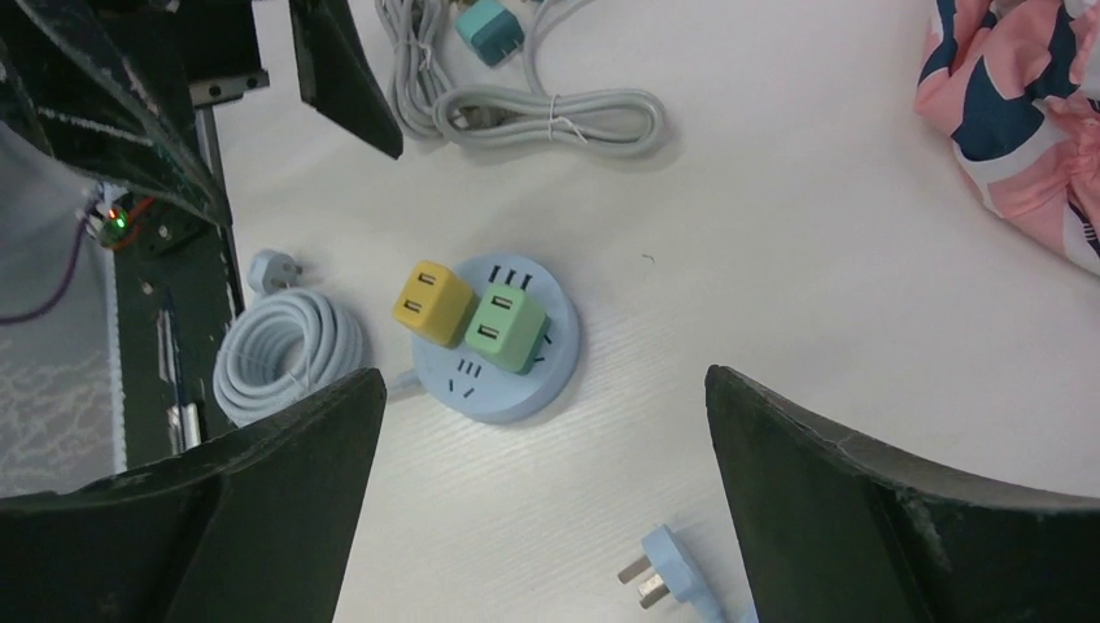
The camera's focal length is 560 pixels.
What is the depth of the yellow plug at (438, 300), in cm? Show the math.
Real span ≈ 4.1 cm
Edges: (421, 335), (453, 273)
Span in the image = √((453 - 421)² + (335 - 273)²) = 70 px
Distance = focal length × real span / span in the image = 560 × 4.1 / 70 = 32.8 cm
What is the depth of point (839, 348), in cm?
32.1
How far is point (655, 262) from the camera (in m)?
0.37
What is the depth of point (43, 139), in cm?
21.4
